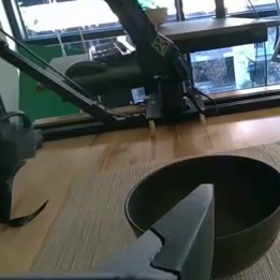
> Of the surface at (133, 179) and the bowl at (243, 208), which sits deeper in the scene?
surface at (133, 179)
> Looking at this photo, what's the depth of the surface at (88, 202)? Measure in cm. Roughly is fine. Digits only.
51
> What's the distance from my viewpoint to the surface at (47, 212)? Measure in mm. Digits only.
506
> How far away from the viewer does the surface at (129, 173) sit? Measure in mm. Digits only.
572
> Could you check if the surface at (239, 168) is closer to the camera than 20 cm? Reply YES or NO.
NO
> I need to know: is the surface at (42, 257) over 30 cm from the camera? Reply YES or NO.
YES
